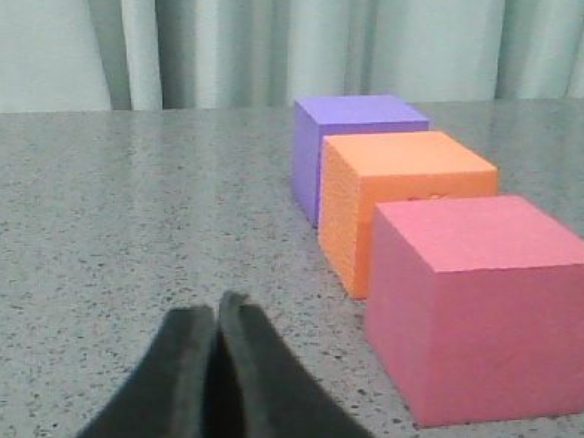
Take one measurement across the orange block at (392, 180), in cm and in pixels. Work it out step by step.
Real size ≈ 8.1 cm
Edge pixels: (318, 238), (449, 136)
Size in the image = √((449 - 318)² + (238 - 136)²) = 166 px
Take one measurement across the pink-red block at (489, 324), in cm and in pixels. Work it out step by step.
Real size ≈ 8.0 cm
Edge pixels: (482, 198), (495, 418)
Size in the image = √((495 - 482)² + (418 - 198)²) = 220 px
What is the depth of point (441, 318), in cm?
23.4
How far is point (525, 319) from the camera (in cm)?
23.7
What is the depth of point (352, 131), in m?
0.388
